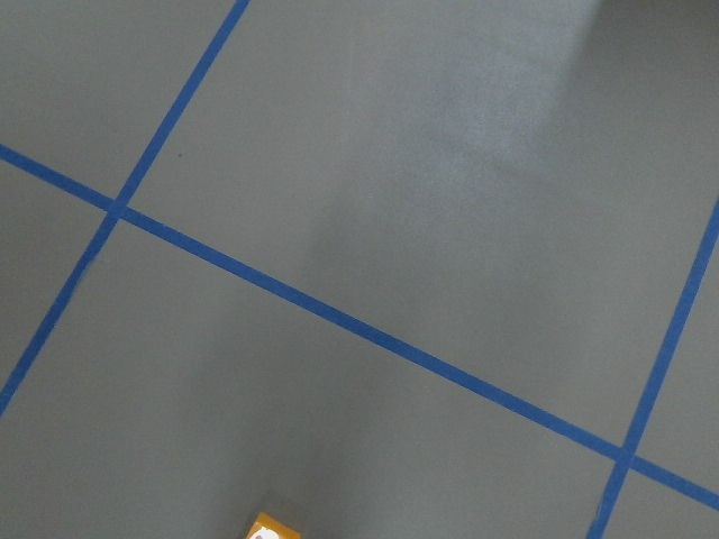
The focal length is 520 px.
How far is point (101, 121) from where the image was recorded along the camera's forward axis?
0.392m

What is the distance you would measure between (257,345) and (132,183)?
0.153m

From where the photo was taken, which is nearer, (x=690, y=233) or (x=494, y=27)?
(x=690, y=233)

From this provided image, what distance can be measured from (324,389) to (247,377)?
0.176 ft

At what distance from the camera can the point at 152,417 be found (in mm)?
355

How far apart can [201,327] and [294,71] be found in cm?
20.5

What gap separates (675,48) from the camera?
405 mm

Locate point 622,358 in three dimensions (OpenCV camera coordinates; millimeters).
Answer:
(184, 64, 364)

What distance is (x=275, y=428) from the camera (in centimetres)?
35.5

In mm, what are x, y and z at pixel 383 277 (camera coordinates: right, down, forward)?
(16, 7, 373)

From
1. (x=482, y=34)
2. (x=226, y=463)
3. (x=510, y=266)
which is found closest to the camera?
(x=226, y=463)

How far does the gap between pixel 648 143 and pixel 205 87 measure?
33.9 cm

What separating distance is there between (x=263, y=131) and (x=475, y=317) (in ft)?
0.683

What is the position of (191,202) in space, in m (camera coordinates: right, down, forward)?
(-0.124, -0.048, 0.381)

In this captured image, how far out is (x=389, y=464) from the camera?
0.351 meters

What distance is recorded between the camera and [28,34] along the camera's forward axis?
1.324ft

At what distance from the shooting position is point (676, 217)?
382mm

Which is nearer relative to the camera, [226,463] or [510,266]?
[226,463]

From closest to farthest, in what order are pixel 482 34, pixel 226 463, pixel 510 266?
pixel 226 463 → pixel 510 266 → pixel 482 34

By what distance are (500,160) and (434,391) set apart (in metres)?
0.177

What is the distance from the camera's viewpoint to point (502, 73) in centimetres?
40.0

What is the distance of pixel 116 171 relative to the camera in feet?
1.263

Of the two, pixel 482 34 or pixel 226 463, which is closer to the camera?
pixel 226 463
